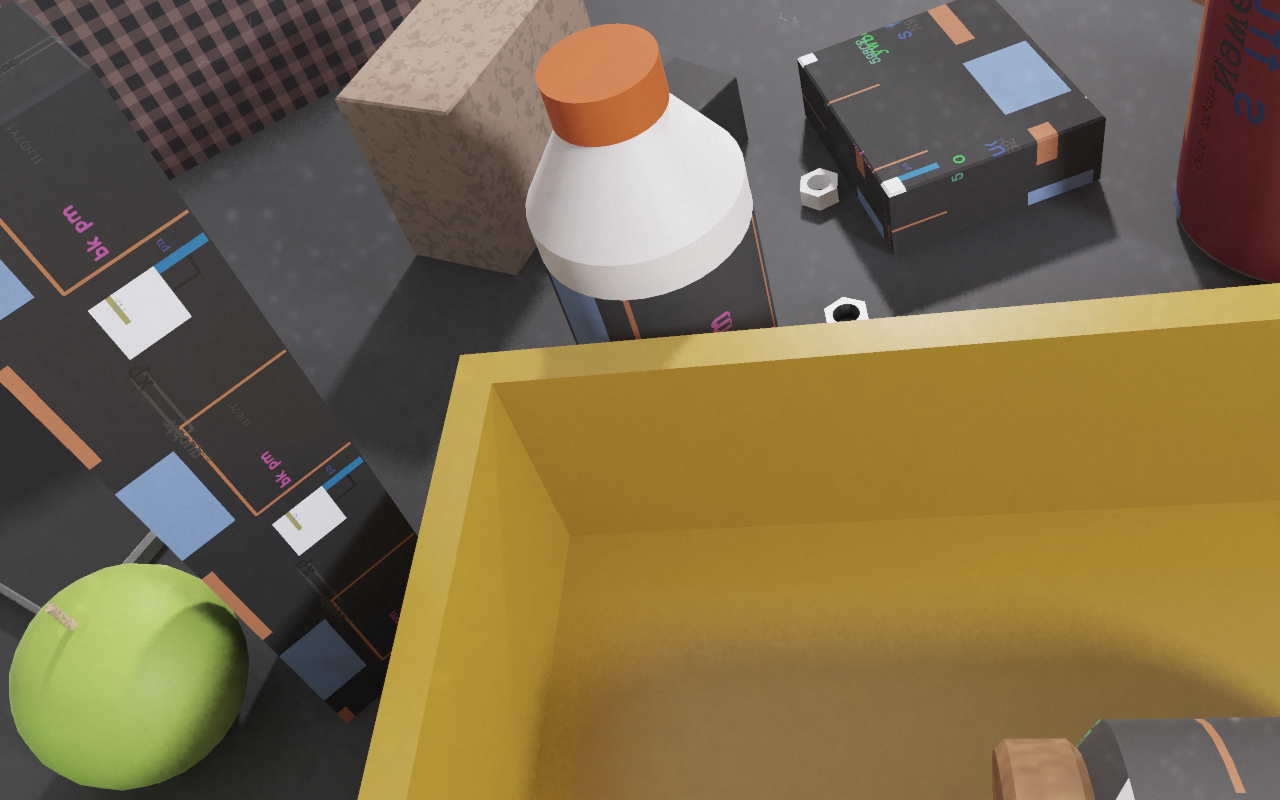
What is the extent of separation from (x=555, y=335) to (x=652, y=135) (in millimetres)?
132

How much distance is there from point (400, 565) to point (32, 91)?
0.153 meters

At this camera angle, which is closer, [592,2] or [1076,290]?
[1076,290]

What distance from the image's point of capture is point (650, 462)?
0.314 m

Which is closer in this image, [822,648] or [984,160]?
[822,648]

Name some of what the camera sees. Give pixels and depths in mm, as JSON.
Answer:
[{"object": "bottle", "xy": [641, 200], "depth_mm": 285}]

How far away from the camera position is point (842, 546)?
0.325 m

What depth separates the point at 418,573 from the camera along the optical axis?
0.859 feet

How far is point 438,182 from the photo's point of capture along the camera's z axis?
40.2cm

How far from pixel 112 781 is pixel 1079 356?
26.1 centimetres

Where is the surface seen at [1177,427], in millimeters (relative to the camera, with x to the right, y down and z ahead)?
(129, 7, 284)

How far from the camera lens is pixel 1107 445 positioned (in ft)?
0.958

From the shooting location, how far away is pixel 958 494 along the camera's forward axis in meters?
0.314

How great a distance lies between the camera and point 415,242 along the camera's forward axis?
43.9cm

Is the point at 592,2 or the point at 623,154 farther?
the point at 592,2

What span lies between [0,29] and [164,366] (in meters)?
0.067

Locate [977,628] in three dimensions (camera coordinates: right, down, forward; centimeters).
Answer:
(8.6, 5.8, 30.1)

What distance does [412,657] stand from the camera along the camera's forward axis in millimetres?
249
